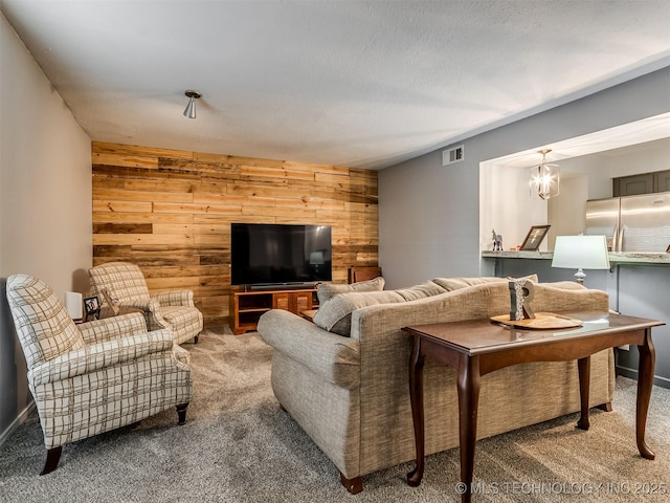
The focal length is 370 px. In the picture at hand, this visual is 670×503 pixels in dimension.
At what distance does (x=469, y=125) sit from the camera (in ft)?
13.0

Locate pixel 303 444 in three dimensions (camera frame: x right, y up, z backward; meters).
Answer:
(-0.18, -1.10, -2.12)

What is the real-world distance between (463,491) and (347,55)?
257 centimetres

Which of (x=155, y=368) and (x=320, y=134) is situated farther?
(x=320, y=134)

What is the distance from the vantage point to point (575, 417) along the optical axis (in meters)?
2.42

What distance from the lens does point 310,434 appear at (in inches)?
79.5

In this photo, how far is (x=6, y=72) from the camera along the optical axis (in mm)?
2135

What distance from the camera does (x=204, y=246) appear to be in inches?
201

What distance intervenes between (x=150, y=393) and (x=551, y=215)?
603cm

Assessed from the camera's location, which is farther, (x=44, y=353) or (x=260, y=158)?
(x=260, y=158)

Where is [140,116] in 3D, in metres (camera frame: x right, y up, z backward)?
(-1.93, 1.34, -3.69)

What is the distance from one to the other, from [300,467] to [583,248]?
2643 millimetres

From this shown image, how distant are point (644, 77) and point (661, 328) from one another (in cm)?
197

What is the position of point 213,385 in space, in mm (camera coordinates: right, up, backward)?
(-995, -1089, -3031)

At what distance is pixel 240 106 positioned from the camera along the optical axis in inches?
135

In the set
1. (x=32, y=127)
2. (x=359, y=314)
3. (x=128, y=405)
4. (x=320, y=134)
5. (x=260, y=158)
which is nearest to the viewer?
(x=359, y=314)

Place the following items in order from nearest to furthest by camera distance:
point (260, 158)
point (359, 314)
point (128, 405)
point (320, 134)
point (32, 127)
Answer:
point (359, 314) → point (128, 405) → point (32, 127) → point (320, 134) → point (260, 158)

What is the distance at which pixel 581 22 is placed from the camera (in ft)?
7.09

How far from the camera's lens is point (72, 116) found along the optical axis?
363 centimetres

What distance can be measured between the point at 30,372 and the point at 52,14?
1.93m

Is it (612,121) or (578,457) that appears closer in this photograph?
(578,457)

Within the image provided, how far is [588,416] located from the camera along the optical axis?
2402 millimetres

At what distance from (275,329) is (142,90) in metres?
2.34
